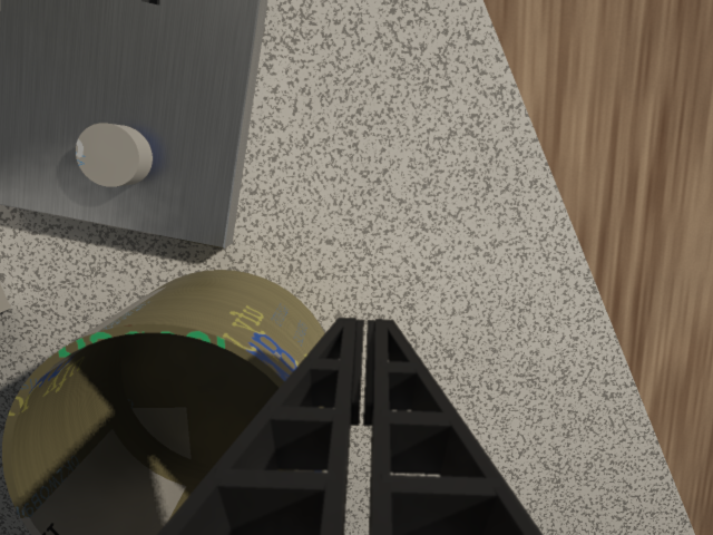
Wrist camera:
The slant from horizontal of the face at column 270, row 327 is 90°.
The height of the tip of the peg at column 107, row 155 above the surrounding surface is 0.4 in.
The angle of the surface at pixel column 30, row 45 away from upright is 90°.
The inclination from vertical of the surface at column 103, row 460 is 0°.
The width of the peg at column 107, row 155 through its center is 0.9 in.
